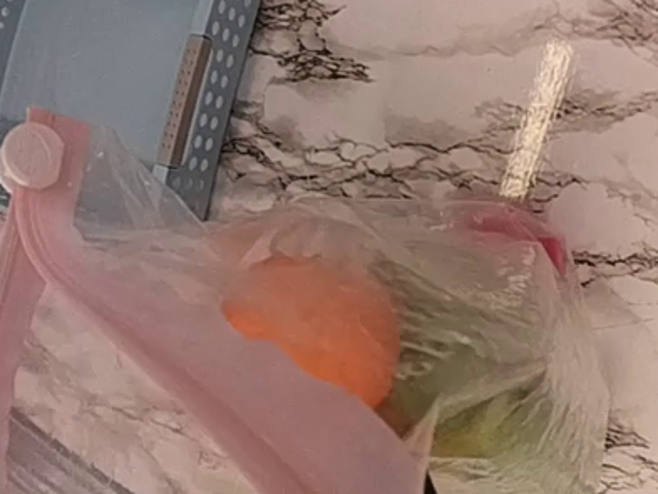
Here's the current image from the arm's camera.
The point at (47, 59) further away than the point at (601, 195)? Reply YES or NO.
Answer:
YES
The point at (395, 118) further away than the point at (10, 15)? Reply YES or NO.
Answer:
NO
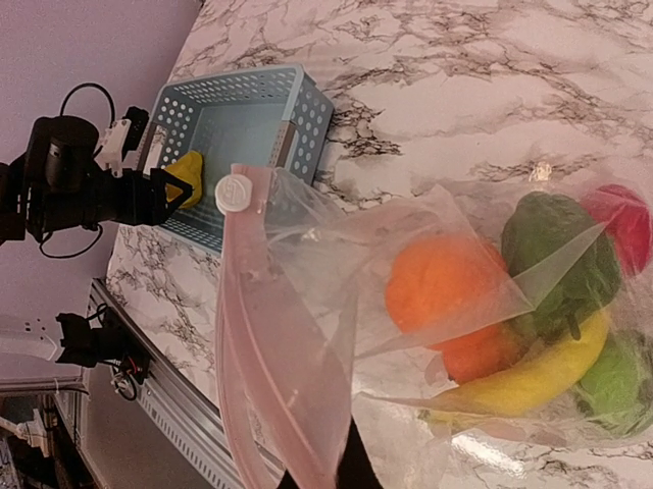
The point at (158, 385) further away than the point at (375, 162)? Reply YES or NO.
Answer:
YES
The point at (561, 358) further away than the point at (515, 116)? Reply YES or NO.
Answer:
NO
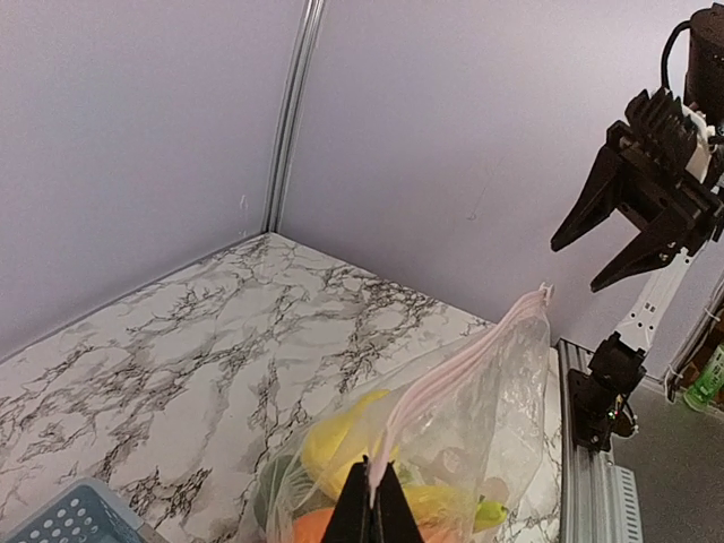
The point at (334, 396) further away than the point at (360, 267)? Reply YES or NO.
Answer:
NO
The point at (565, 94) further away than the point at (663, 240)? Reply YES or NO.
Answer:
YES
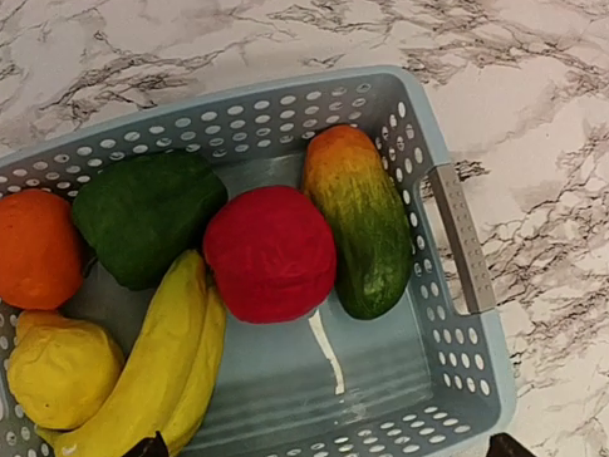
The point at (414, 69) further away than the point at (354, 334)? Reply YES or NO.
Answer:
YES
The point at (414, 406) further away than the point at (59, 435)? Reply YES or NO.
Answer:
YES
